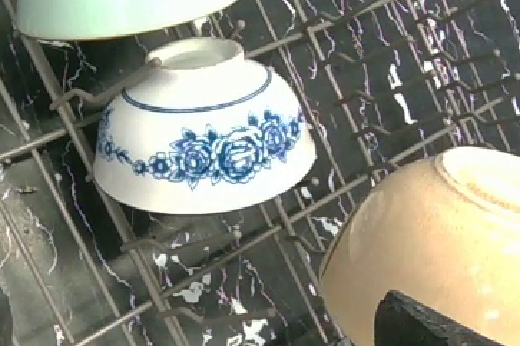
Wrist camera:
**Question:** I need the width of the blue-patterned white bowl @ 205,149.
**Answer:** 9.8 cm.

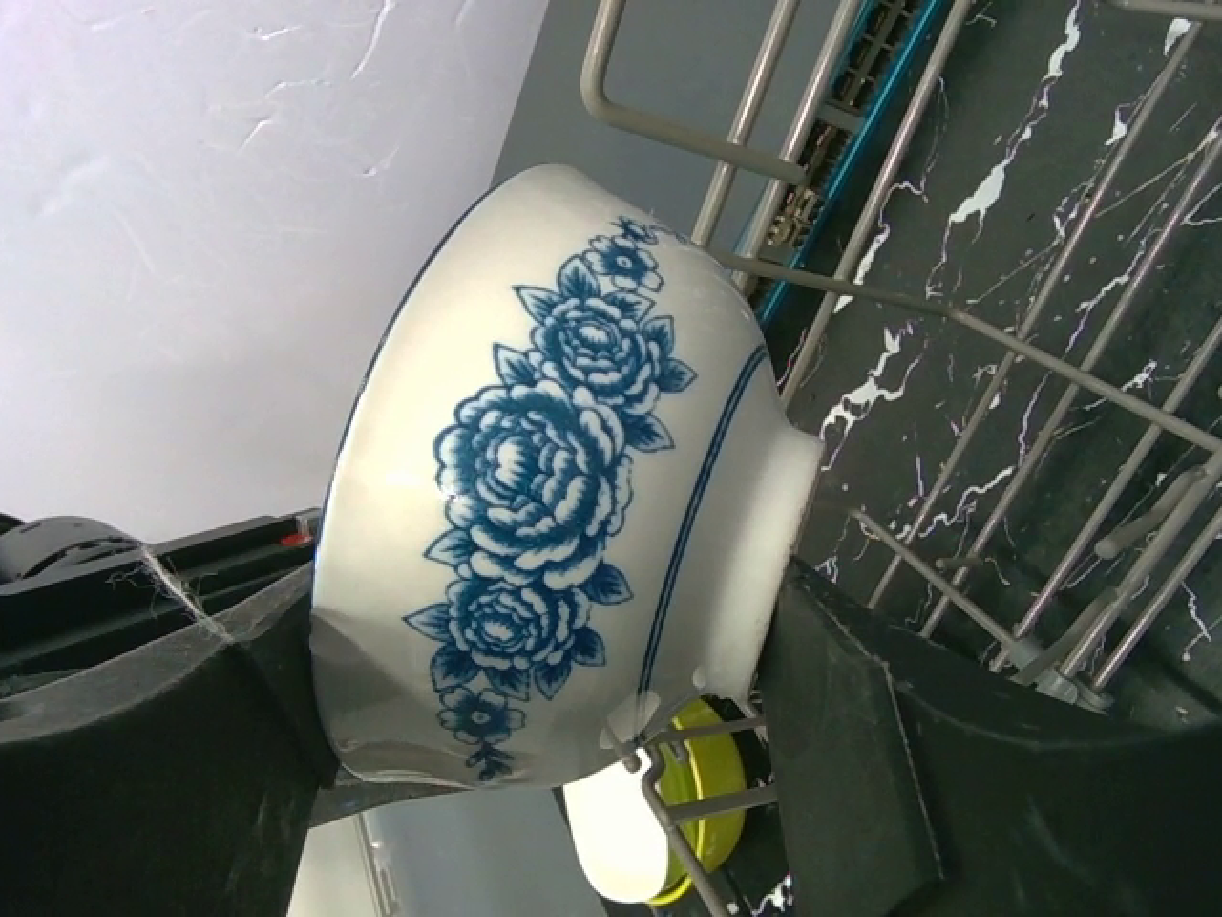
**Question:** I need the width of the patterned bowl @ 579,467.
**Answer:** 6.3 cm.

